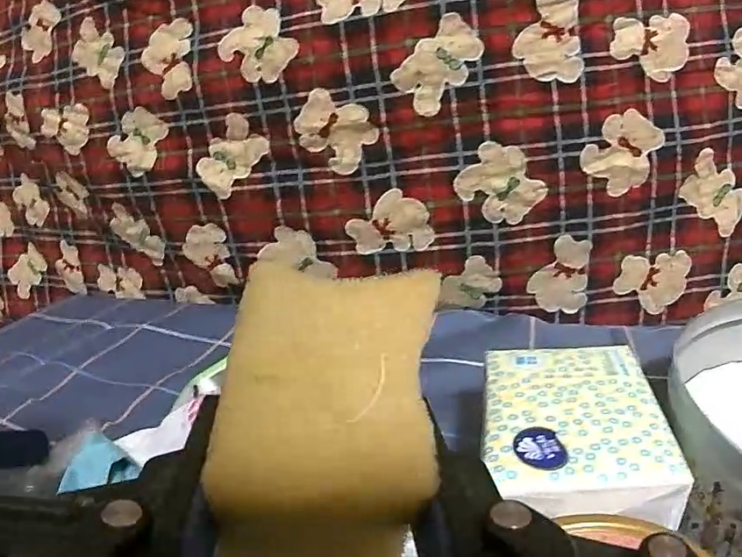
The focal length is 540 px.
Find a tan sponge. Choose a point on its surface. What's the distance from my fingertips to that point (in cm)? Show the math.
Where the fingertips would meet: pixel (315, 420), depth ≈ 12.9 cm
Tan sponge: pixel (321, 457), depth ≈ 8.4 cm
Ahead = object depth - fingertip depth = 8.4 - 12.9 = -4.5 cm
Right of the fingertips ≈ 0.1 cm
Down from the fingertips ≈ -0.6 cm
Straight-line distance = sqrt(ahead^2 + right^2 + down^2) = sqrt((-4.5)^2 + 0.1^2 + (-0.6)^2) = 4.5 cm
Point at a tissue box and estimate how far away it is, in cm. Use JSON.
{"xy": [579, 437], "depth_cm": 20.7}
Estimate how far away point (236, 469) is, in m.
0.085
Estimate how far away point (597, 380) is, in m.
0.246
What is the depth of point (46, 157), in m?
0.579
